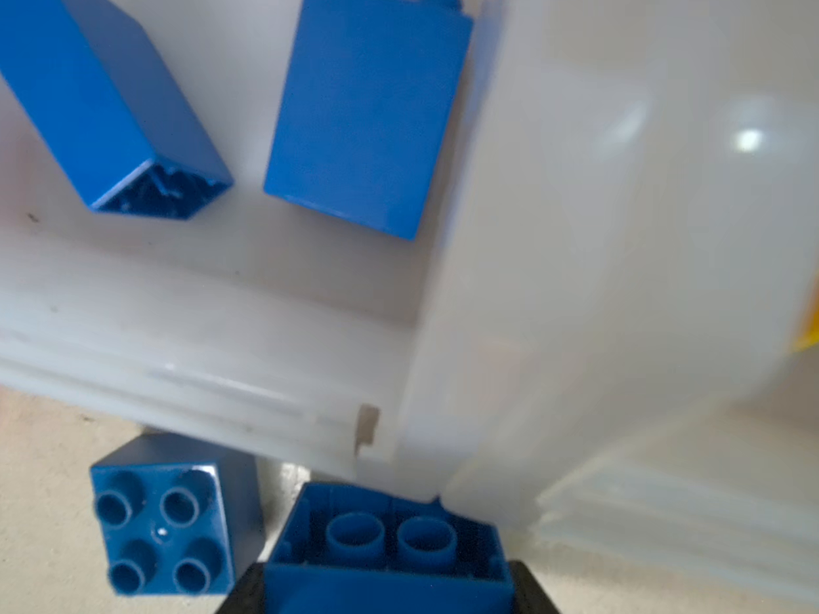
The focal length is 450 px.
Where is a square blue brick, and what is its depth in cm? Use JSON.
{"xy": [387, 574], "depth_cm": 8.4}
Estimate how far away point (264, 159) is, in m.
0.102
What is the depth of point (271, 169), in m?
0.088
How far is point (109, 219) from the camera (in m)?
0.108
